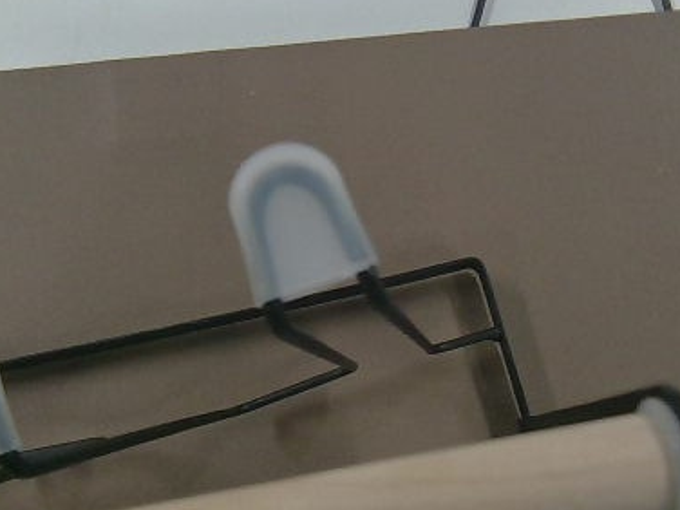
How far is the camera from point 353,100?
1.027 ft

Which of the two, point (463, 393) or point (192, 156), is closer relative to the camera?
point (463, 393)

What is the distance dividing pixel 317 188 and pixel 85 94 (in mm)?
212

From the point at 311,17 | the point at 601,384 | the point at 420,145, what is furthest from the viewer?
the point at 311,17

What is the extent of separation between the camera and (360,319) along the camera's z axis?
11.57 inches

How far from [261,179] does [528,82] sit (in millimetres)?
195

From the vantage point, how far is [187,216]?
0.31 metres

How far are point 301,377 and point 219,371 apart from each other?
0.03 metres

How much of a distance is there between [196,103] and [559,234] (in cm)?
14.1

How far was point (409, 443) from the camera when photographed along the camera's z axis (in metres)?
0.28

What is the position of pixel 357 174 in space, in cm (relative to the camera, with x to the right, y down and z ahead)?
(0.6, -2.9, 30.6)

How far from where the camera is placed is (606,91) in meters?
0.31

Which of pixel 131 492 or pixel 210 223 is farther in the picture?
pixel 210 223

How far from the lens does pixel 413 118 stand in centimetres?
31.0

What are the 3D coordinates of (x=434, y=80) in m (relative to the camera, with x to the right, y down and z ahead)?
(0.035, -0.064, 0.312)

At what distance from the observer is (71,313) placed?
0.996ft

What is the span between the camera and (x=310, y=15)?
0.44 meters

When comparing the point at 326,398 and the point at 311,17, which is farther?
the point at 311,17

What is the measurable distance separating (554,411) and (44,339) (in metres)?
0.18

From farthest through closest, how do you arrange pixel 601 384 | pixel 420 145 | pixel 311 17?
1. pixel 311 17
2. pixel 420 145
3. pixel 601 384

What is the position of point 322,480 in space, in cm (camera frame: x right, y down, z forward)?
(-0.2, 3.1, 11.2)

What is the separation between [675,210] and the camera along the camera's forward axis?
0.964 ft

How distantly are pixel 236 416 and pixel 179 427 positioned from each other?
0.066 feet
